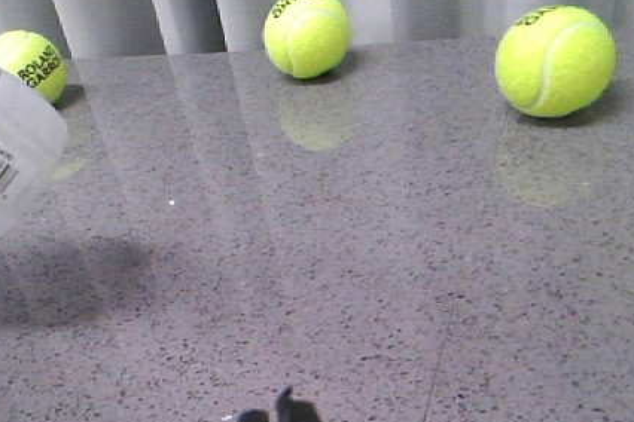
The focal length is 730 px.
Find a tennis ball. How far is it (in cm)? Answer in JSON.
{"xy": [555, 63], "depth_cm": 42.4}
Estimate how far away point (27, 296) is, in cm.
40.9
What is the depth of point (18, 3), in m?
0.760
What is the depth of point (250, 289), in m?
0.376
